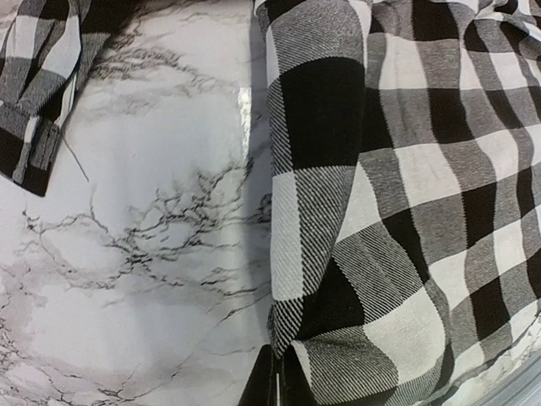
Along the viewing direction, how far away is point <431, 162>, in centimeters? 16.0 cm
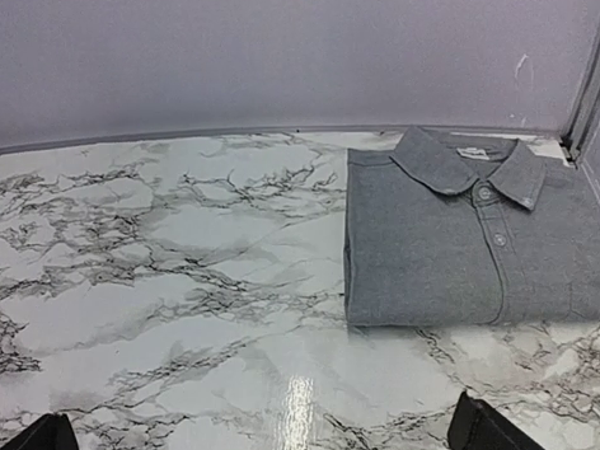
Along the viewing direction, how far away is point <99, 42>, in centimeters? 45.7 cm
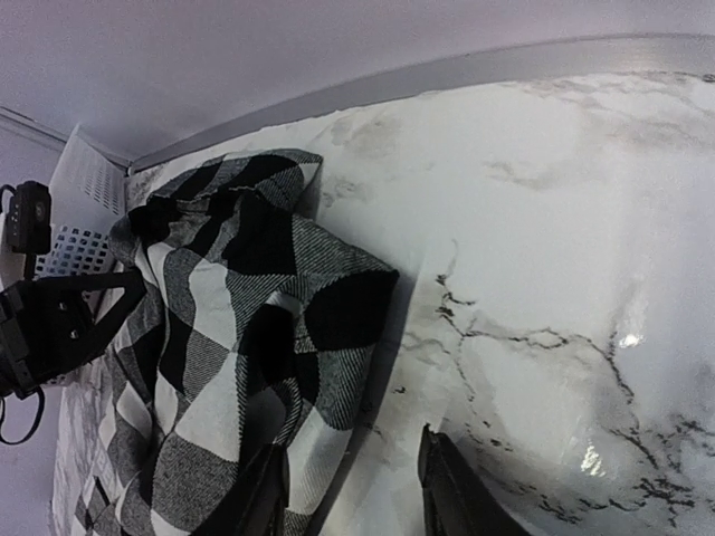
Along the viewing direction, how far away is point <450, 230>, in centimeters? 11.5 cm
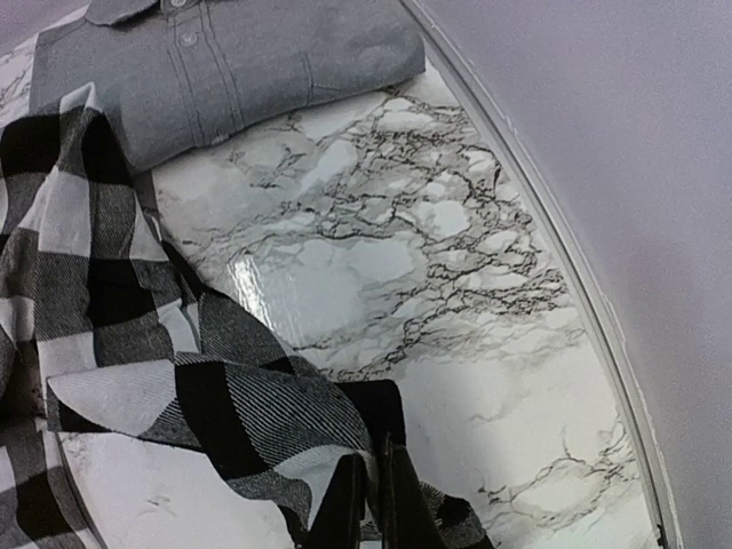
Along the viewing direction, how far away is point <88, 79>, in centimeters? 19.9 cm
